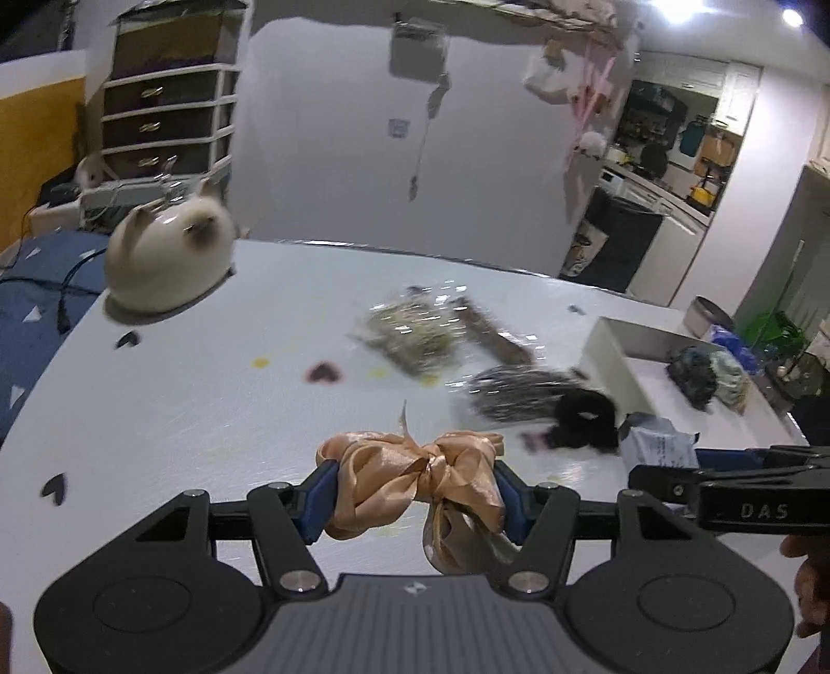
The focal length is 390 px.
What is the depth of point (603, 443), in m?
0.356
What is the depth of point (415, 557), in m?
0.244
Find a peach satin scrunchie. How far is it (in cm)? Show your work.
Location: (387, 471)
Edges: (337, 496), (497, 487)
Apparent size = sqrt((497 - 337)**2 + (496 - 487)**2) = 160 px
Actual size ~ 5.4 cm
Distance from the camera = focal length * actual size / apparent size = 390 * 5.4 / 160 = 13.2 cm
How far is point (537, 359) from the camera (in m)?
0.444
